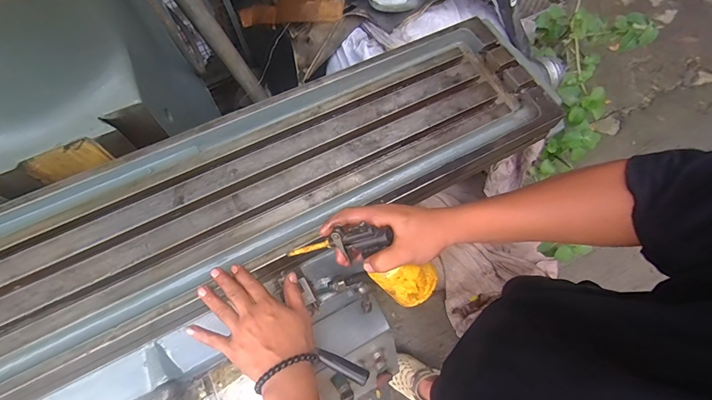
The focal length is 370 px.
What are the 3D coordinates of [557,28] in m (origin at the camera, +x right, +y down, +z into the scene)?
(0.574, -0.489, 1.043)

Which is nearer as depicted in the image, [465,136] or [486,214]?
[486,214]

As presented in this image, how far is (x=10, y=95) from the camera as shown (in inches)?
21.10

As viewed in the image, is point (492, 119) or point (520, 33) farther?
point (520, 33)

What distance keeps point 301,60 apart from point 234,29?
0.86m

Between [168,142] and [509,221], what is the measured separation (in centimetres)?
49.9

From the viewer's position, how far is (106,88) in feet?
1.92

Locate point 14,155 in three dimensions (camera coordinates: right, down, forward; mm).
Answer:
(-526, -69, 563)

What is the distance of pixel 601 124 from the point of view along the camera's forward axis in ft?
5.24

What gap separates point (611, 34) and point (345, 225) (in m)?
1.35

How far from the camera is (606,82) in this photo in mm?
1706

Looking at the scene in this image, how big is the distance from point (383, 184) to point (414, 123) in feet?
0.38

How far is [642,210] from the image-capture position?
316 mm

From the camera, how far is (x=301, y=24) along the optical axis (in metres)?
0.98

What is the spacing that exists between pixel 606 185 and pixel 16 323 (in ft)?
2.29

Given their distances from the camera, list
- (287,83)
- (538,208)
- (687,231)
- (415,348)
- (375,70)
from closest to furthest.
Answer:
(687,231), (538,208), (375,70), (415,348), (287,83)

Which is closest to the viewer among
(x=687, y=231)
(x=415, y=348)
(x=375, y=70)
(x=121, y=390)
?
(x=687, y=231)

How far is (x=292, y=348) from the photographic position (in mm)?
406

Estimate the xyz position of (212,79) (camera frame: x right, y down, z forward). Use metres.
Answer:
(-0.687, -0.577, 1.752)

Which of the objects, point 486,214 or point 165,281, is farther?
point 165,281

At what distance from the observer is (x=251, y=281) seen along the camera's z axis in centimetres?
46.1

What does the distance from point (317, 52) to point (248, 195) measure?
0.58 m

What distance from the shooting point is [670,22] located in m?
1.82
